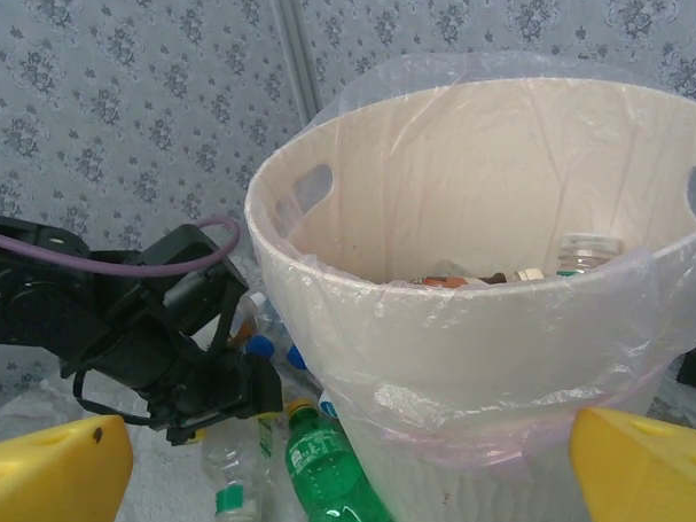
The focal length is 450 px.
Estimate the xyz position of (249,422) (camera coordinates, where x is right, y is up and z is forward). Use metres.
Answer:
(-0.096, -0.157, 0.432)

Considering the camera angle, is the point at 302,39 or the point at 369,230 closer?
the point at 369,230

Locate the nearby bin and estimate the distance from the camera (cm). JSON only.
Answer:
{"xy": [493, 366], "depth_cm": 16.9}

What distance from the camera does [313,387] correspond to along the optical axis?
524 mm

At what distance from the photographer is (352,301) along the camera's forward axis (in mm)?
177

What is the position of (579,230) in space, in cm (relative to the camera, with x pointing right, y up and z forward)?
(18.9, 2.5, 36.4)

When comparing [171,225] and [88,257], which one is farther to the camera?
[171,225]

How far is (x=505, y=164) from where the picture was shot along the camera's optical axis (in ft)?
1.248

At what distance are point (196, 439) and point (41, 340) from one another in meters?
0.195

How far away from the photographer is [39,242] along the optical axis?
282 mm

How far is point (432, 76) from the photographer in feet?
1.188

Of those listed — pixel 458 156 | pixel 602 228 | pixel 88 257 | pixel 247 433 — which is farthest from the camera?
pixel 247 433

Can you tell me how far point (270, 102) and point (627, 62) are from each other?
0.567 metres

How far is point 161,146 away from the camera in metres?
0.709

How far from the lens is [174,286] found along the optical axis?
309 millimetres

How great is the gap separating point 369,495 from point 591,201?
0.295 m

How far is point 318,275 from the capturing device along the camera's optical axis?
0.187 meters

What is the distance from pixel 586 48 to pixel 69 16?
64.5 cm
